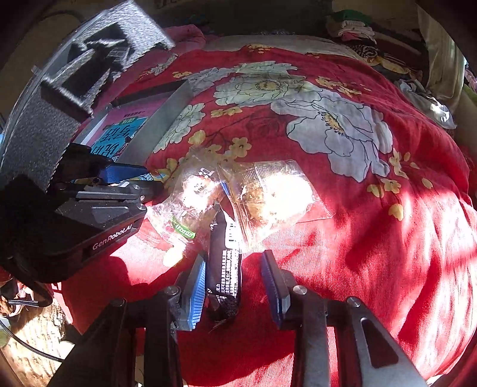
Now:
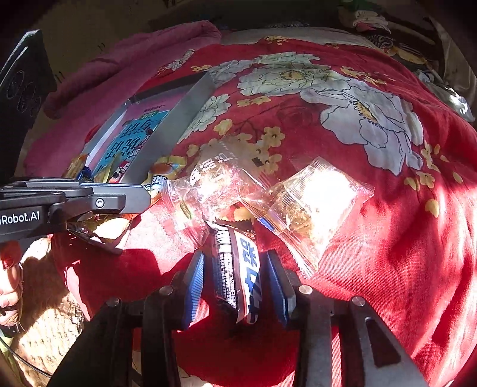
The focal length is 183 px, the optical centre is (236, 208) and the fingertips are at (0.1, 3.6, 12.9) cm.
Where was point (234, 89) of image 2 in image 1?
[210, 98]
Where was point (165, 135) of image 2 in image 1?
[143, 143]
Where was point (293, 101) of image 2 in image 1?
[263, 113]
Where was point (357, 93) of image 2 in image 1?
[327, 104]
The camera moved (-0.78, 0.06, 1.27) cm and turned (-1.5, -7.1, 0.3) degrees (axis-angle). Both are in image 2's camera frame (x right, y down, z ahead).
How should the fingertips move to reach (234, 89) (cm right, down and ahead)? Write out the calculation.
Match in image 1: (210, 98)
Lens distortion: too large to triangulate
Estimated depth ~ 23.0 cm
Right of the camera ~ -0.3 cm
Down from the camera ~ -17.7 cm
From the fingertips = (right, down, depth) - fingertips = (-0.3, -17.7, 23.0) - (0.1, 3.6, 12.9) = (-0.4, -21.3, 10.1) cm
Between the fingers? no
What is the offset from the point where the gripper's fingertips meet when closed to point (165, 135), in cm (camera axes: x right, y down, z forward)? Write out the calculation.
Match in image 1: (143, 143)
Lens distortion: too large to triangulate
Estimated depth ~ 18.6 cm
Right of the camera ~ -8.1 cm
Down from the camera ~ -8.3 cm
From the fingertips = (right, down, depth) - fingertips = (-8.1, -8.3, 18.6) - (0.1, 3.6, 12.9) = (-8.2, -11.9, 5.7) cm
Between the fingers? no
